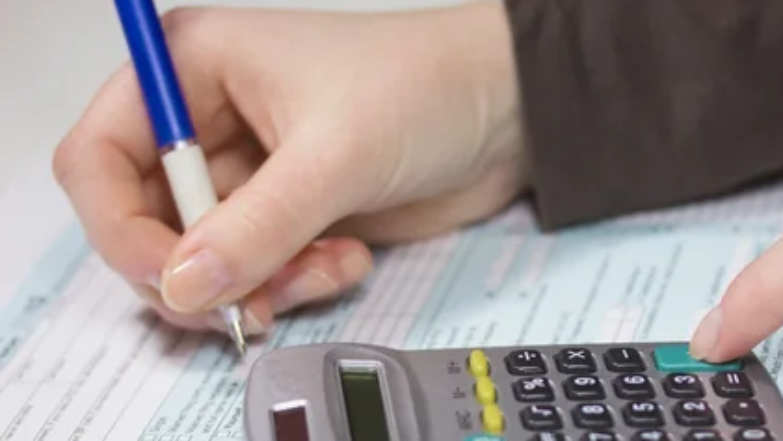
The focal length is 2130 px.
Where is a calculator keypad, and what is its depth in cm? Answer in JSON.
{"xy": [623, 404], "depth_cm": 46.4}
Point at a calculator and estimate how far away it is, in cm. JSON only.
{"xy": [506, 438], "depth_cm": 45.4}
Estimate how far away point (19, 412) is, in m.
0.507
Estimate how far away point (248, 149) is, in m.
0.584
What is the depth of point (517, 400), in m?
0.466
